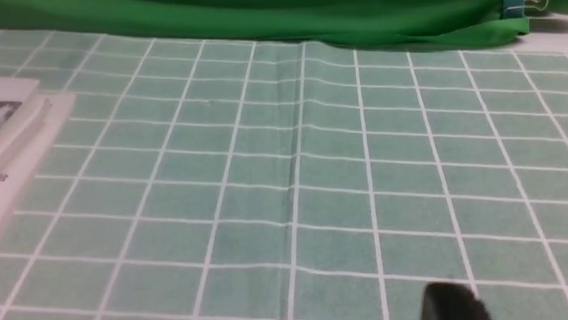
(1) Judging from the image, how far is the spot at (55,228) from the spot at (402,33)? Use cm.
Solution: The 3D distance between the spot at (55,228) and the spot at (402,33) comes to 39.1 centimeters.
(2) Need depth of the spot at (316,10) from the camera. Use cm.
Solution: The spot at (316,10) is at a depth of 65.8 centimeters.
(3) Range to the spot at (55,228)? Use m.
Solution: From the lens, the spot at (55,228) is about 0.399 meters away.
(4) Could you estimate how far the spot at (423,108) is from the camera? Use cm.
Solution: From the lens, the spot at (423,108) is about 54.1 centimeters away.
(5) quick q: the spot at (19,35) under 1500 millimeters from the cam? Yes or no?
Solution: Yes
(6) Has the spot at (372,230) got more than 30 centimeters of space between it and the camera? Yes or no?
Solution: Yes
